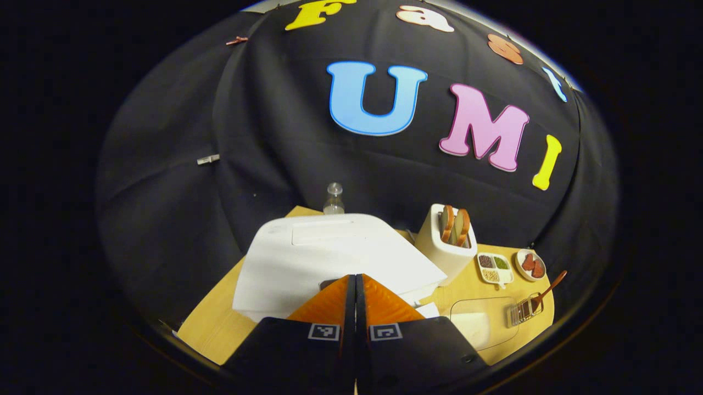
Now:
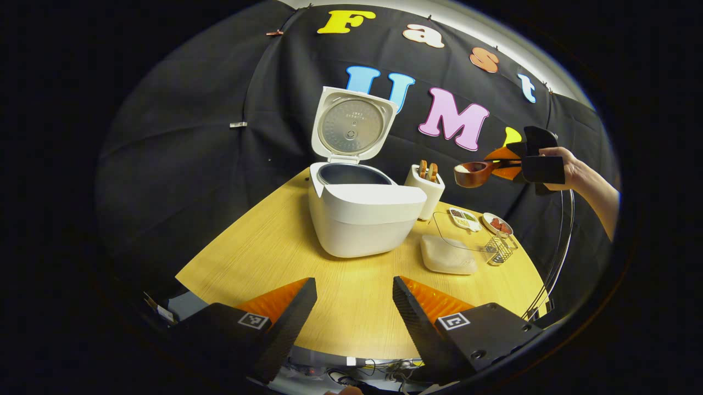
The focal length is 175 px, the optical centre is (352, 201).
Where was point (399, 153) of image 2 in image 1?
[413, 185]
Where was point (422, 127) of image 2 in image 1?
[444, 144]
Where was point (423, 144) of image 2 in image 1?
[447, 168]
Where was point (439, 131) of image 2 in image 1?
[468, 148]
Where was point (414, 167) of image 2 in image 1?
[435, 212]
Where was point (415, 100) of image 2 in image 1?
[431, 103]
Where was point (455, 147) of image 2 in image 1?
[489, 169]
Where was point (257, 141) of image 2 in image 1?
[236, 175]
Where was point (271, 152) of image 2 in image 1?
[252, 187]
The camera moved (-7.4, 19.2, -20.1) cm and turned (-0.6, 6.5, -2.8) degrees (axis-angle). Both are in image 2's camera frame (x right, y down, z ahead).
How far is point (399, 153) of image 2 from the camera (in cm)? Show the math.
In image 1: (413, 185)
Lens distortion: too large to triangulate
Depth ≈ 78.7 cm
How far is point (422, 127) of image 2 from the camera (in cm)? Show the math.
In image 1: (444, 144)
Lens distortion: too large to triangulate
Depth ≈ 71.3 cm
